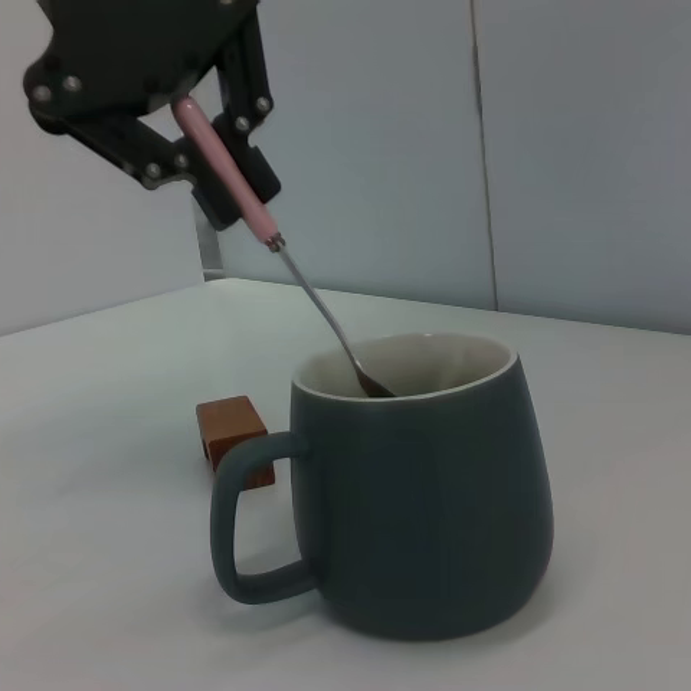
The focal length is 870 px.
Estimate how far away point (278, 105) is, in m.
0.84
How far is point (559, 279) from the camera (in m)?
0.64
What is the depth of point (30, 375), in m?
0.71
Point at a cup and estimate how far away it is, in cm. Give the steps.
Pixel: (422, 497)
Edges: (213, 487), (549, 487)
Size in pixels = 549 - 213 = 336 px
Physical size: about 11.4 cm
Distance = focal length * physical size / size in pixels = 870 * 11.4 / 336 = 29.5 cm
